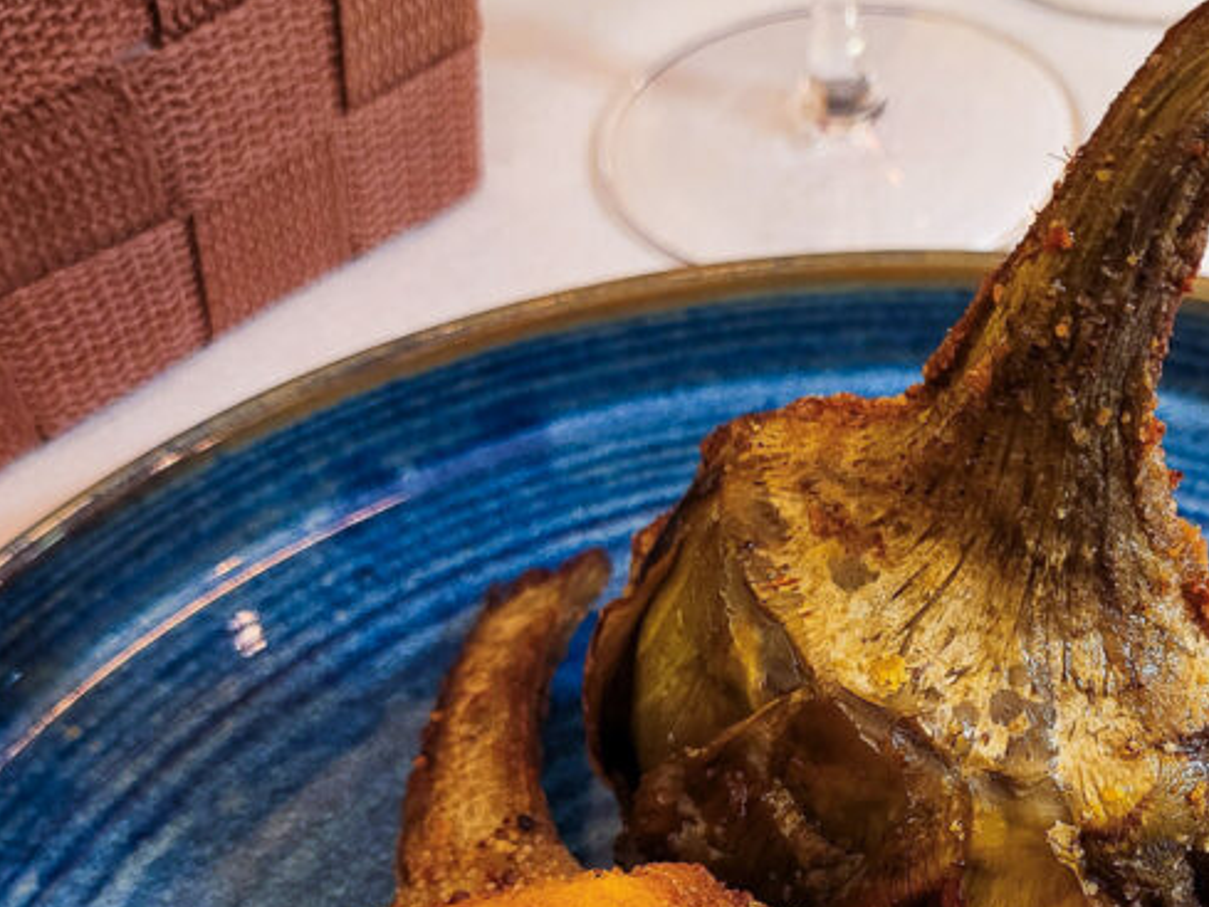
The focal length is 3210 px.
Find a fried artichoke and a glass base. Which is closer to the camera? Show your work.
Fried artichoke: pixel (1042, 547), depth ≈ 29.5 cm
Glass base: pixel (836, 179), depth ≈ 43.3 cm
Compare the depths: 29.5 < 43.3
Answer: fried artichoke
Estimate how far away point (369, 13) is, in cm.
38.6
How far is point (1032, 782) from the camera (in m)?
0.295
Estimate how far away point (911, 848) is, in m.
0.295
